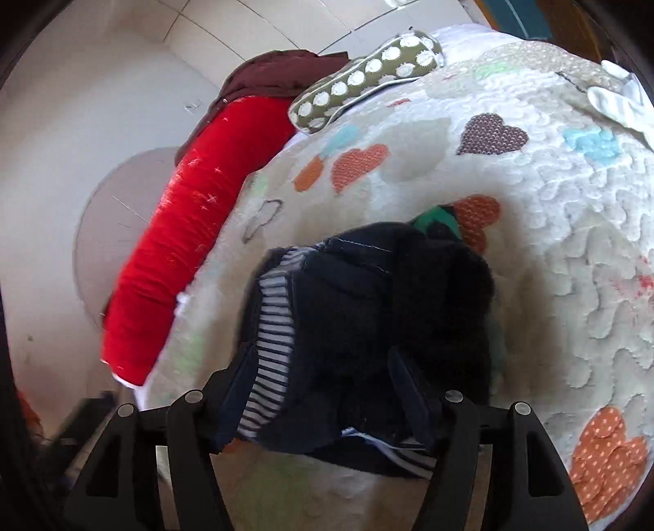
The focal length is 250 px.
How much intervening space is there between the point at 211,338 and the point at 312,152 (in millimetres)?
377

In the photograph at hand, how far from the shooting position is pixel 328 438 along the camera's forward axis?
0.363 ft

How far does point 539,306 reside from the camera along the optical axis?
3.69 inches

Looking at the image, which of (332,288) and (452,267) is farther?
(332,288)

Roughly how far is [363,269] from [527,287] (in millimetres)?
93

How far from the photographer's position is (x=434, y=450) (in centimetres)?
5.8

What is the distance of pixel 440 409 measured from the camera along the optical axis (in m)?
0.067

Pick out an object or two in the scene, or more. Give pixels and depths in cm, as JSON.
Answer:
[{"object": "pants", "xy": [348, 327], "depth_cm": 11.8}]

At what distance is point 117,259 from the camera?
1.098m

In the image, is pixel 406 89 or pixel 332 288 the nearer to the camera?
pixel 332 288

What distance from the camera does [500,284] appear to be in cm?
11.6

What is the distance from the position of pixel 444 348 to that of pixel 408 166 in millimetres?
197

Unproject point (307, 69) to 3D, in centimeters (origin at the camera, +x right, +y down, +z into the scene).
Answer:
(-4.7, -66.0, 57.8)

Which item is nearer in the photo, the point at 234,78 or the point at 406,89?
the point at 406,89

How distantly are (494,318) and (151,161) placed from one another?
6.118 ft

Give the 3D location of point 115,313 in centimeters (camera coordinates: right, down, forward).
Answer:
(-46.9, 7.4, 42.6)

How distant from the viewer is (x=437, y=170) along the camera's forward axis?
7.73 inches

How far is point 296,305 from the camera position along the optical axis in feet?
0.448
